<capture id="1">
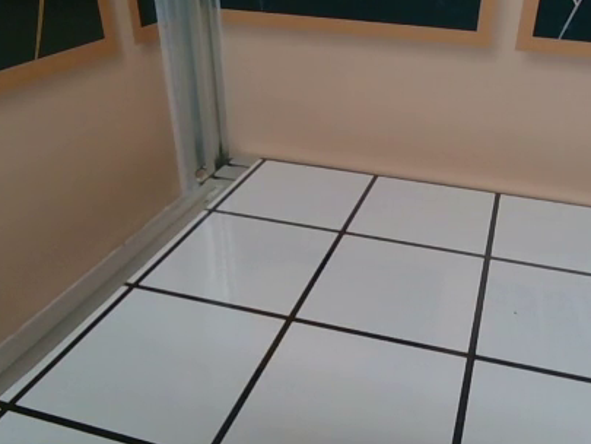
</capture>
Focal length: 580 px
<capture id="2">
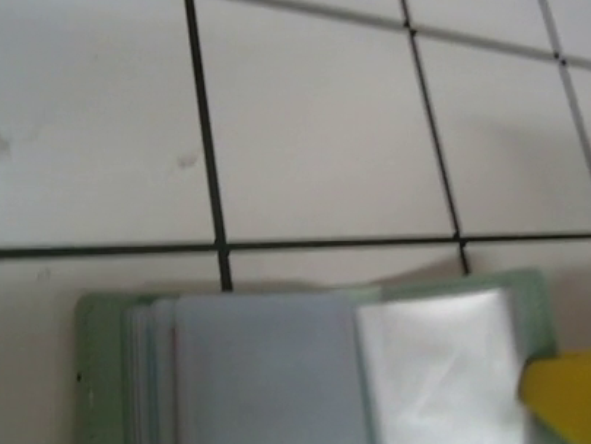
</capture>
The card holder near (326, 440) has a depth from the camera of 6.7 in.
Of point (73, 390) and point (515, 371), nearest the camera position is point (73, 390).
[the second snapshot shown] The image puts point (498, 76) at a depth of 10.9 in.
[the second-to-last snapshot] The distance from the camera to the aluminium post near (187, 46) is 19.7 in.
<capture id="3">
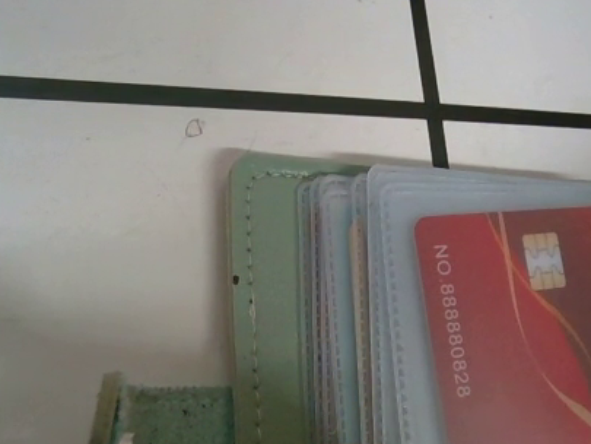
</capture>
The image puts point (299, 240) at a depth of 4.0 in.
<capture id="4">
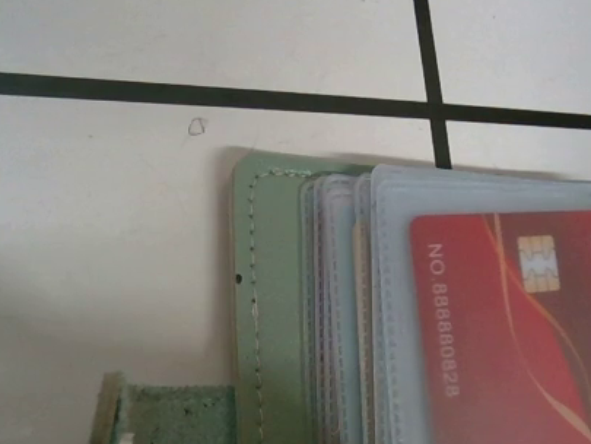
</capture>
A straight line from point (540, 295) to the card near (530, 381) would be 0.6 in long.
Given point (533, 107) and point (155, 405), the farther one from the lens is point (533, 107).
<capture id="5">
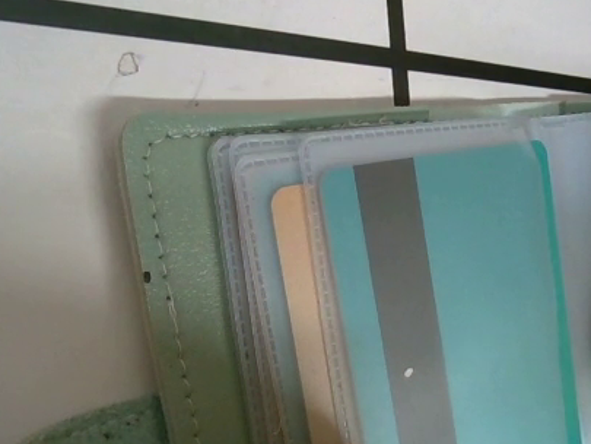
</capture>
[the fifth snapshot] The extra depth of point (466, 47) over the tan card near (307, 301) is 1.3 in.
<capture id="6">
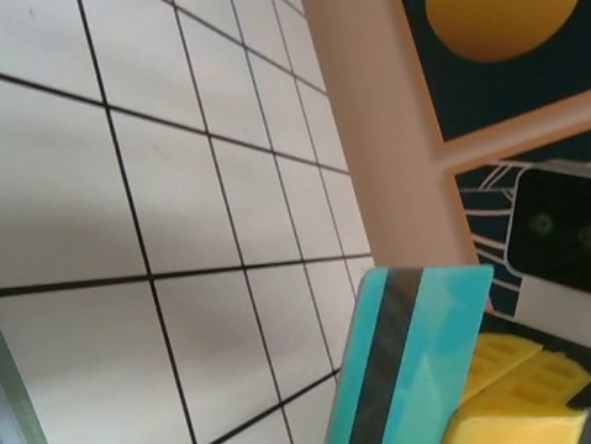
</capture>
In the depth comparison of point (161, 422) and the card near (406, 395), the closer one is the card near (406, 395).
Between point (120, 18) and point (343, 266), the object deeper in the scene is point (343, 266).
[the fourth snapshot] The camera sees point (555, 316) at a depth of 4.1 in.
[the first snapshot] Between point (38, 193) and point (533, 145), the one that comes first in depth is point (38, 193).
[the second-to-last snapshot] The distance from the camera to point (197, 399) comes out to 3.3 in.
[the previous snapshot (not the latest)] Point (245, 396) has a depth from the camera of 3.4 in.
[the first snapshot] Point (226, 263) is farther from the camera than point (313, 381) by 3.7 in.
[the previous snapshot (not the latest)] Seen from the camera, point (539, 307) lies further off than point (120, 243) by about 1.1 in.
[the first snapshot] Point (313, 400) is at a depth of 10.4 in.
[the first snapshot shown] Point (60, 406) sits 10.5 in from the camera.
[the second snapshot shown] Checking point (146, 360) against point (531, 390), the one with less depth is point (146, 360).
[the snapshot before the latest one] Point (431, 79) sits 4.6 in from the camera.
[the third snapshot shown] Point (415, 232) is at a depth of 4.0 in.
